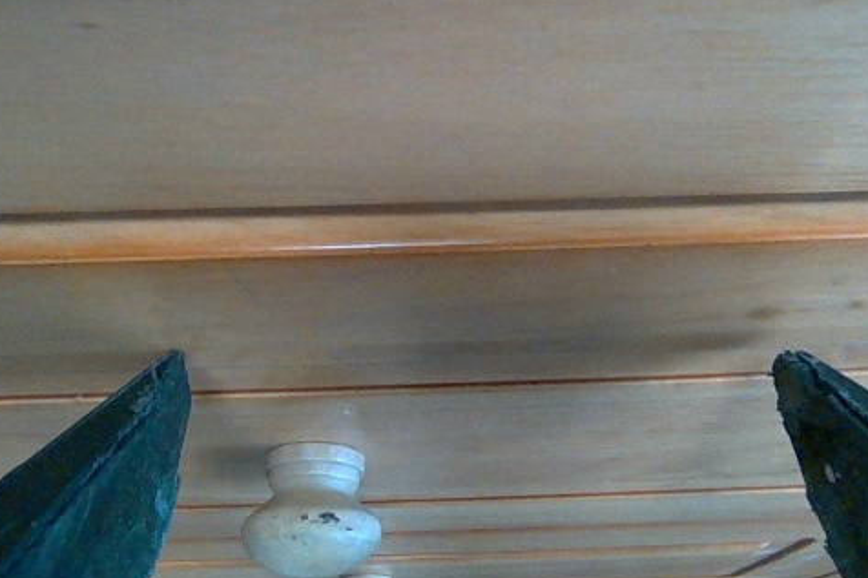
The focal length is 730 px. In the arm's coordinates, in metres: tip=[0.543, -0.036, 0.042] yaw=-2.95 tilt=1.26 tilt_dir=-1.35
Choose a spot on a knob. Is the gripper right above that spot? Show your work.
Knob: at (310, 507)
Where the gripper would land: (468, 366)
Gap right in the picture ≈ -0.027 m
Gap up in the picture ≈ -0.008 m
Picture right, in the arm's axes = (cos(yaw), sin(yaw)) = (cos(-2.95), sin(-2.95)) = (-0.982, -0.190)
Picture up, in the arm's axes = (-sin(yaw), cos(yaw)) = (0.190, -0.982)
Move = gap right · picture right + gap up · picture up = -0.027 · (-0.982, -0.190) + (-0.008) · (0.190, -0.982) = (0.025, 0.013) m
Target = tip + move = (0.543, -0.036) + (0.025, 0.013) = (0.568, -0.023) m
Length of the move = √(0.025² + 0.013²) = 0.028 m
Lined up (within 0.02 m)? 0.028 ≥ 0.02, so no
